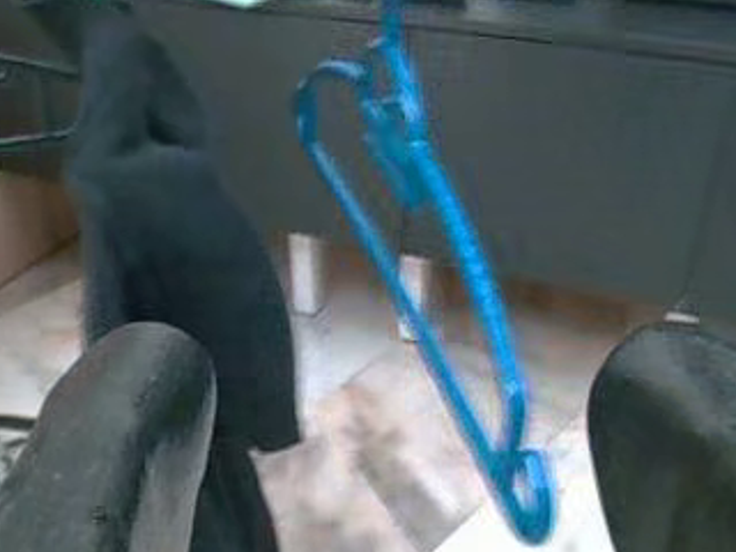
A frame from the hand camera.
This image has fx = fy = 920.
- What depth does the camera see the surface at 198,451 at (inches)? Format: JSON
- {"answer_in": 3.9}
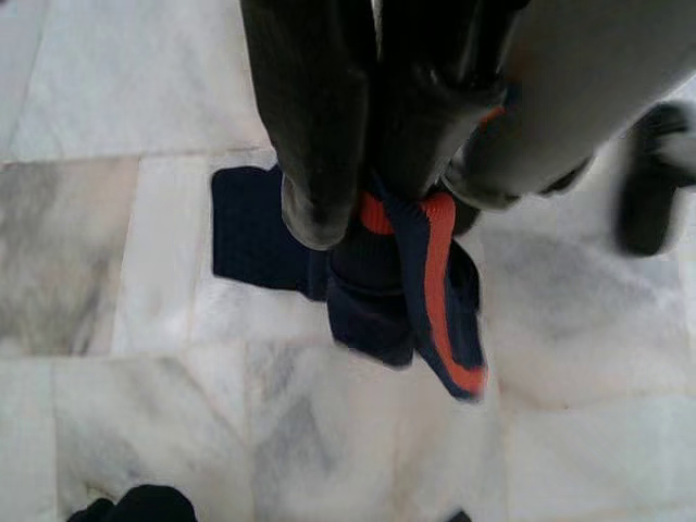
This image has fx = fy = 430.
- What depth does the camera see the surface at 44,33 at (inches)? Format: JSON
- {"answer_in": 26.3}
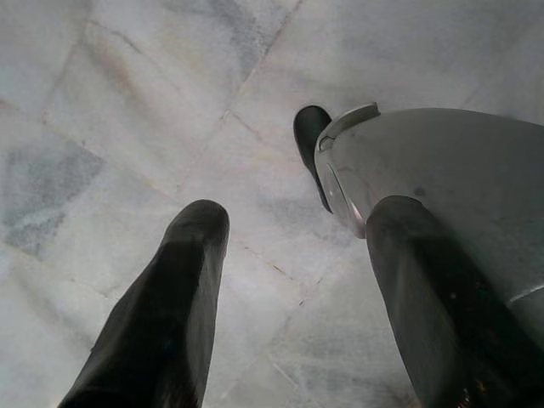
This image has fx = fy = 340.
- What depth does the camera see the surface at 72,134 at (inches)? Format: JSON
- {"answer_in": 22.1}
